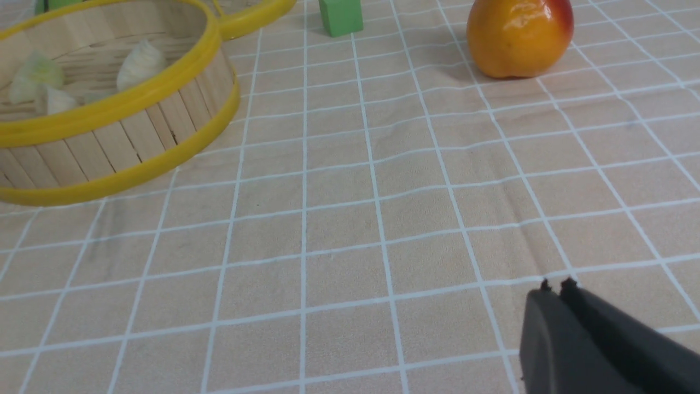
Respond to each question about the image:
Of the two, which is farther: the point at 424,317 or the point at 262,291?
the point at 262,291

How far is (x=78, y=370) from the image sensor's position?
0.260 metres

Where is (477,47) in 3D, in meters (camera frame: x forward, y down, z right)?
(0.391, -0.125, 0.092)

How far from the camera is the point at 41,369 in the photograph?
0.263 meters

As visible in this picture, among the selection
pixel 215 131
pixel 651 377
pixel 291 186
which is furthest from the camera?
pixel 215 131

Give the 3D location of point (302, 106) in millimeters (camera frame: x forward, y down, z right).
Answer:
(423, -85, -50)

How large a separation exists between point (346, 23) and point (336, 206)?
0.261 m

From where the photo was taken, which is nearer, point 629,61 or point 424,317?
point 424,317

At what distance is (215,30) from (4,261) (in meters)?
0.225

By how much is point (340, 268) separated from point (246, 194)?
0.101 meters

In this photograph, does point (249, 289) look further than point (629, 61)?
No

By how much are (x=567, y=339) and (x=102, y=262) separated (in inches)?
11.88

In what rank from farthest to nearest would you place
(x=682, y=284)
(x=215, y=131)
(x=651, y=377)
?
(x=215, y=131) > (x=682, y=284) > (x=651, y=377)

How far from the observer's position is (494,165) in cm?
33.4

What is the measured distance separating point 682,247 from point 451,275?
0.124 m

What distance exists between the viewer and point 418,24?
508 mm

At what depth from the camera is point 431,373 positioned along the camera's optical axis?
0.235m

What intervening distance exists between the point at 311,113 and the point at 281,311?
0.643 ft

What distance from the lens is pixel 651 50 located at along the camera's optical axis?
412 millimetres

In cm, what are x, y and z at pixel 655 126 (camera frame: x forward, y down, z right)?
(34.3, -5.5, 20.3)

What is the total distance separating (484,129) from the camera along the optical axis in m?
0.365

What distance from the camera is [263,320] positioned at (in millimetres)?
268

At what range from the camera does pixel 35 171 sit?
0.344 metres
